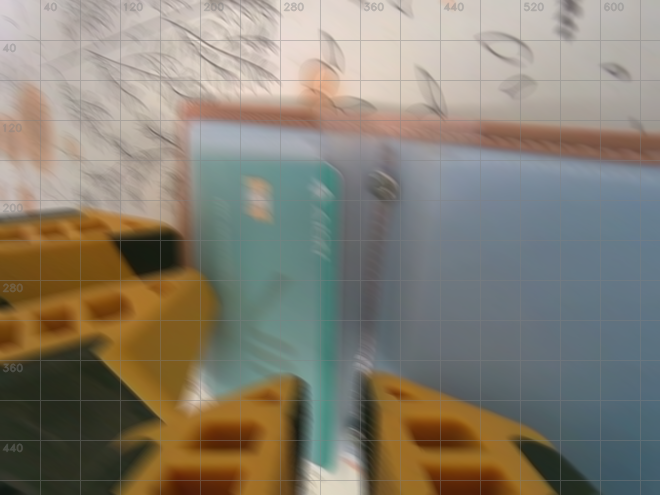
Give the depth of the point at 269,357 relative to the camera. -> 126 millimetres.
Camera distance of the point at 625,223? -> 70 millimetres.
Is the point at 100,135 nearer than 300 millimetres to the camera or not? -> Yes.
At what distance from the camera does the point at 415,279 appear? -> 95 millimetres.
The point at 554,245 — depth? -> 77 millimetres.
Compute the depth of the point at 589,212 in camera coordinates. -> 73 millimetres.
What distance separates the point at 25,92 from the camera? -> 221 millimetres.
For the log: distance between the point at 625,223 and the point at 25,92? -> 277 millimetres.
